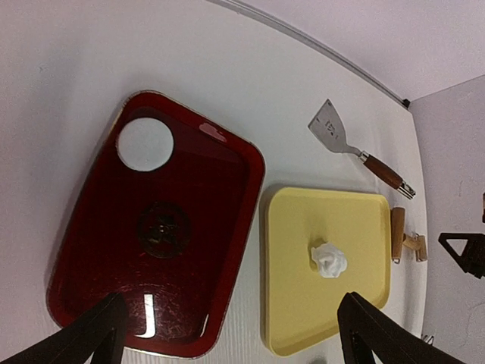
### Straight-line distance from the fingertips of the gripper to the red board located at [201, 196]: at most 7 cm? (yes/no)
No.

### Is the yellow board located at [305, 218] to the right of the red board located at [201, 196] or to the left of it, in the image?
Right.

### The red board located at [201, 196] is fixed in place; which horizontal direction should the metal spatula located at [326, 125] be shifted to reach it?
Left.

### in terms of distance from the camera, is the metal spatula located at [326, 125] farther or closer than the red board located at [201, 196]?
Farther.

